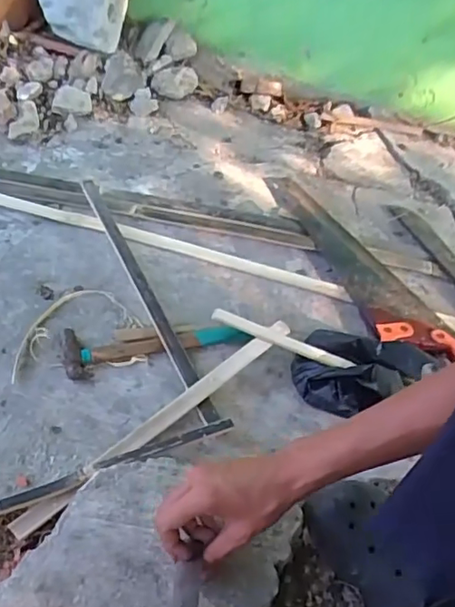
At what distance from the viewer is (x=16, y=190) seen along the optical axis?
39.97 inches

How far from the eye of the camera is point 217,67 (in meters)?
1.41

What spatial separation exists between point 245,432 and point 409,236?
542mm

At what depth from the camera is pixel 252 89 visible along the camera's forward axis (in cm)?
137.9

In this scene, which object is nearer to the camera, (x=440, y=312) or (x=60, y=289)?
(x=60, y=289)

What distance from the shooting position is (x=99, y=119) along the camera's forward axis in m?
1.23

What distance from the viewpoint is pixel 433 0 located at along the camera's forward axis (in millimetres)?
1205

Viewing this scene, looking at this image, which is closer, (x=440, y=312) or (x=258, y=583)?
(x=258, y=583)

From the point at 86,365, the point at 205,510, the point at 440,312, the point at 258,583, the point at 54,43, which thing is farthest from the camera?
the point at 54,43

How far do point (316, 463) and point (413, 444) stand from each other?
0.281 ft

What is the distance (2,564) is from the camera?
1.838ft

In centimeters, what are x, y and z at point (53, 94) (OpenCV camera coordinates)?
(-38.5, -44.4, 123.2)

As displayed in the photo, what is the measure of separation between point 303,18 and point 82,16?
47.7cm

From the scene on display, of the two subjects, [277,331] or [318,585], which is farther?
[277,331]

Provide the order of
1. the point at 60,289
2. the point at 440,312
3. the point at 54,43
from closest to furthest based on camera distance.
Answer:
the point at 60,289 < the point at 440,312 < the point at 54,43

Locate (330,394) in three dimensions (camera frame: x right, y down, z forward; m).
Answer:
(0.130, 0.125, 0.760)

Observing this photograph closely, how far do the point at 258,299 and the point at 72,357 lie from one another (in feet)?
1.06

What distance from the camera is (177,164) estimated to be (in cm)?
117.2

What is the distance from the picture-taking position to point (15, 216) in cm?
97.8

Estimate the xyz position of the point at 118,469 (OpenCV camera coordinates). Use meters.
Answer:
(-0.127, 0.192, 0.614)

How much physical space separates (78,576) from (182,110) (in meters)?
1.04

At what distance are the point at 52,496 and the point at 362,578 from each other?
0.35 m

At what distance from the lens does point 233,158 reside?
1.20 meters
